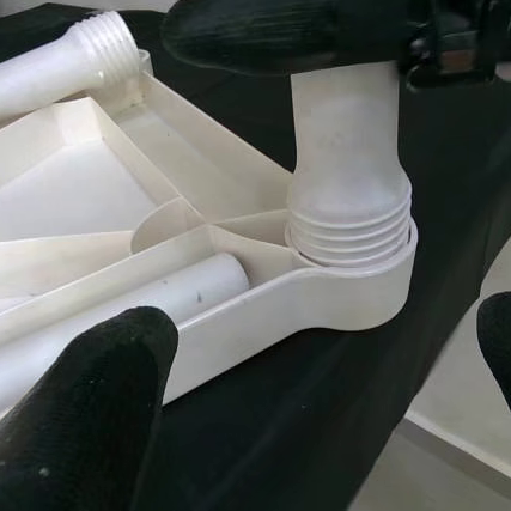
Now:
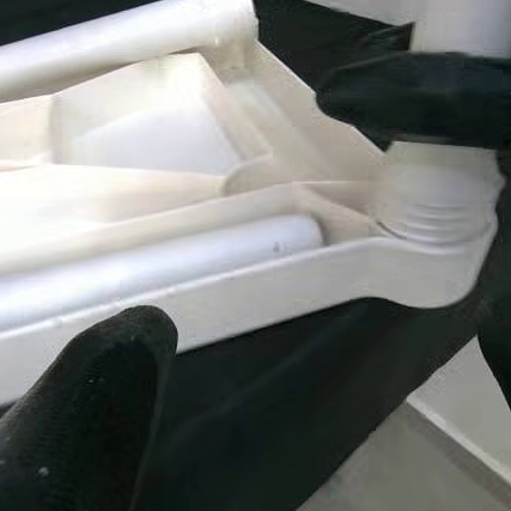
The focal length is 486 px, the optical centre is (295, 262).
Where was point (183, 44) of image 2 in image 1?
[68, 90]
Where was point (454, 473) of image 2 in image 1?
[450, 472]
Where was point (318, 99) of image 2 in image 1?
moved
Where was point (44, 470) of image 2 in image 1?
on the gripper
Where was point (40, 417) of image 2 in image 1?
on the gripper
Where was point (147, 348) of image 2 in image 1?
on the gripper
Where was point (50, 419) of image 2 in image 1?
on the gripper
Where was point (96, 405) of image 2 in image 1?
on the gripper
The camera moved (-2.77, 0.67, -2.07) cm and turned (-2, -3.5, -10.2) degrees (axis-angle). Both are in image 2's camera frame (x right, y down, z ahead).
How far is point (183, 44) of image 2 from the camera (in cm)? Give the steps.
Same point in image 1: (68, 90)
Lens distortion: small
With the camera's turn undone = (68, 90) rotated by (2, 3.5, 10.2) degrees = (135, 40)
Parallax in x = 135 − 183 = -48 px
Pixels from centre = 135 − 295 = -160 px
Depth = (focal length × move right − pixels from centre × move ahead) / parallax = (486 × (-2.77) − (-160) × (-2.07)) / (-48) = (-1346.22 − 331.2) / (-48) = -1677.42 / (-48) = 34.9 cm
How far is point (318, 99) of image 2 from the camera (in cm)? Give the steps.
Same point in image 1: it moved, so can't triangulate
Depth by eye ≈ 16.4 cm
